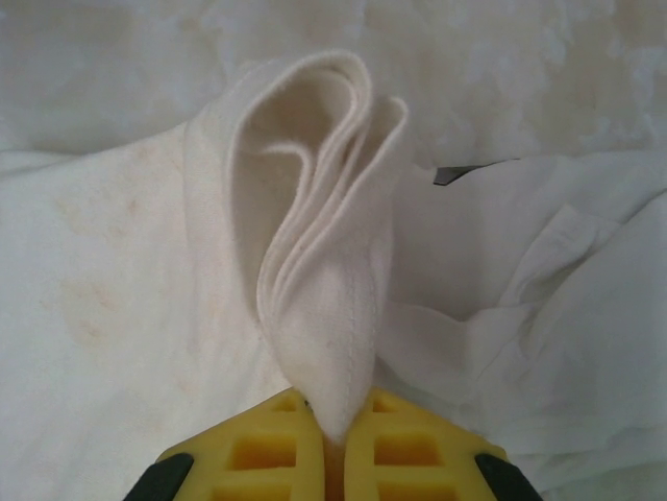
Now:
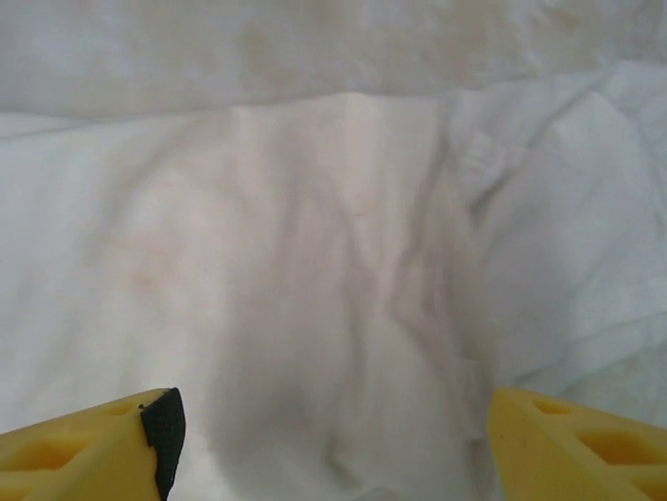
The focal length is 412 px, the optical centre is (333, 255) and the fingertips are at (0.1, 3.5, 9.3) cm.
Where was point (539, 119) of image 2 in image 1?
[640, 193]
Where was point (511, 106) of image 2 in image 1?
[611, 178]
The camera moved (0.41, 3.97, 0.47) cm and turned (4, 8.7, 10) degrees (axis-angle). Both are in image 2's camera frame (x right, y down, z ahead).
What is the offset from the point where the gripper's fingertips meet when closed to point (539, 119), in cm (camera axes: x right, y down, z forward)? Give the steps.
In image 1: (640, 193)
Lens distortion: small
With the camera's turn undone = (640, 193) rotated by (-4, -8.7, -10) degrees = (538, 184)
Parallax in y = 184 − 119 = 65 px
Pixels from centre = 184 − 255 = -71 px
Depth = (focal length × move down − pixels from centre × move ahead) ÷ parallax = (412 × 3.97 − (-71) × 0.47) ÷ 65 = (1635.64 − (-33.37)) ÷ 65 = 1669.01 ÷ 65 = 25.7 cm
Right of the camera ≈ 13.0 cm
Down from the camera ≈ -8.6 cm
From the fingertips = (right, down, depth) − fingertips = (13.0, -8.6, 25.7) − (0.1, 3.5, 9.3) = (12.9, -12.1, 16.4) cm
Between the fingers? no
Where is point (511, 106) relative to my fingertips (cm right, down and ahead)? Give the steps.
In image 1: (611, 178)
Lens distortion: small
With the camera's turn undone = (611, 178) rotated by (-4, -8.7, -10) degrees = (512, 175)
Parallax in y = 175 − 106 = 69 px
Pixels from centre = 175 − 255 = -80 px
Depth = (focal length × move down − pixels from centre × move ahead) ÷ parallax = (412 × 3.97 − (-80) × 0.47) ÷ 69 = (1635.64 − (-37.6)) ÷ 69 = 1673.24 ÷ 69 = 24.2 cm
Right of the camera = (x − centre x) × depth ÷ focal length = (511 − 333) × 24.2 ÷ 412 = 10.5 cm
Down from the camera = (y − centre y) × depth ÷ focal length = (106 − 255) × 24.2 ÷ 412 = -8.8 cm
From the fingertips = (right, down, depth) − fingertips = (10.5, -8.8, 24.2) − (0.1, 3.5, 9.3) = (10.4, -12.3, 14.9) cm
Between the fingers? no
